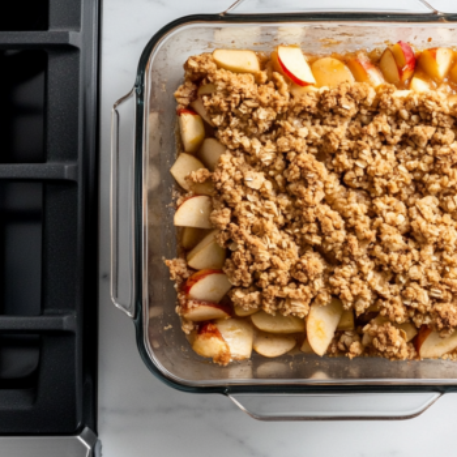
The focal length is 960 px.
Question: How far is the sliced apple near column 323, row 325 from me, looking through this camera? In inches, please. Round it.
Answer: 22in from the camera.

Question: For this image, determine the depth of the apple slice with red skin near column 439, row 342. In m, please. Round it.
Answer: 0.55m or so.

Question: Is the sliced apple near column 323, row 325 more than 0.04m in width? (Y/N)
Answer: N.

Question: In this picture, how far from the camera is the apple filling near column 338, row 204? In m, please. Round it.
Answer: About 0.55m from the camera.

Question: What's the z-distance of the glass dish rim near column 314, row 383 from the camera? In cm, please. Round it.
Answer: About 56cm.

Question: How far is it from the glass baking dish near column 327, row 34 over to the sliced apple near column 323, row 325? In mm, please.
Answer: About 176mm, straight-line.

